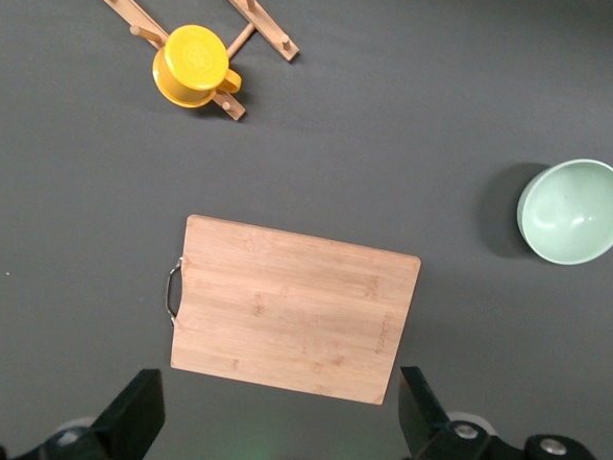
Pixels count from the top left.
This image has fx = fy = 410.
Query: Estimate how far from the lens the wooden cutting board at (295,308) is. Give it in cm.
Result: 58.2 cm.
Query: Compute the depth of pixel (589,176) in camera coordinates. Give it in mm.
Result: 526 mm.
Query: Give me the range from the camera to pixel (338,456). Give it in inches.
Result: 25.5 in.
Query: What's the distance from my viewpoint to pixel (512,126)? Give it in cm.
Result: 53.8 cm.
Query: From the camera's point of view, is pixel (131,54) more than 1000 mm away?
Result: Nope.
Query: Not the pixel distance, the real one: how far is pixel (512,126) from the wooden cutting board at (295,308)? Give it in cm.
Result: 38.6 cm.
